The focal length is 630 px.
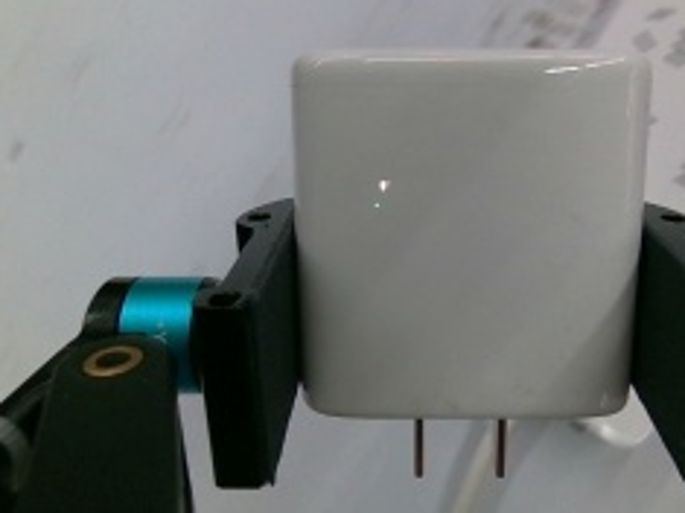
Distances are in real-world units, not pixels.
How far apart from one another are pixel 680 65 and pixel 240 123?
0.592 ft

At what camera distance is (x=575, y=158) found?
0.084 meters

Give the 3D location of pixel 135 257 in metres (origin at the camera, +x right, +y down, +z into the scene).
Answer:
(-0.085, 0.000, 0.273)

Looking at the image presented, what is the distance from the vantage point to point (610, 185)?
85 mm

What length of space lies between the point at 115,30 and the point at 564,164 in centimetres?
26.3

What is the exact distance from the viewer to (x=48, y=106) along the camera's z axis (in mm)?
291

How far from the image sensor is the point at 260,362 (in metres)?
0.080

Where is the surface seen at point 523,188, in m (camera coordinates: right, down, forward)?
(0.025, -0.010, 0.086)

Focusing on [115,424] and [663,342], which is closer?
[115,424]

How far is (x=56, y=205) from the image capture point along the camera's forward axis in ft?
0.923

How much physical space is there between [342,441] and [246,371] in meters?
0.180

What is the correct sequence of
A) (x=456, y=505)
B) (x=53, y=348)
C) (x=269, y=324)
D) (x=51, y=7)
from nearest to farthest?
(x=269, y=324)
(x=456, y=505)
(x=53, y=348)
(x=51, y=7)

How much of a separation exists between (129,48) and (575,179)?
0.840 ft

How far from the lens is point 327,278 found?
0.094 meters

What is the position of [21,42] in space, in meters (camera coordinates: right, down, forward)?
(-0.144, -0.098, 0.298)

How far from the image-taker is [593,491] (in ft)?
0.764

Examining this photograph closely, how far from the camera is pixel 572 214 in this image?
86mm

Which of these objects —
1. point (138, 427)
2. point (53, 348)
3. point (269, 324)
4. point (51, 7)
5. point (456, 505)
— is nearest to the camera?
point (138, 427)

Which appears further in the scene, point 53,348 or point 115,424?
point 53,348

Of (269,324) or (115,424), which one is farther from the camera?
(269,324)

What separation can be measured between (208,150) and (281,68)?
1.89 inches

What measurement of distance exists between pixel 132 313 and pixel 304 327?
2.5cm

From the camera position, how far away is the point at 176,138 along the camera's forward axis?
0.280 meters
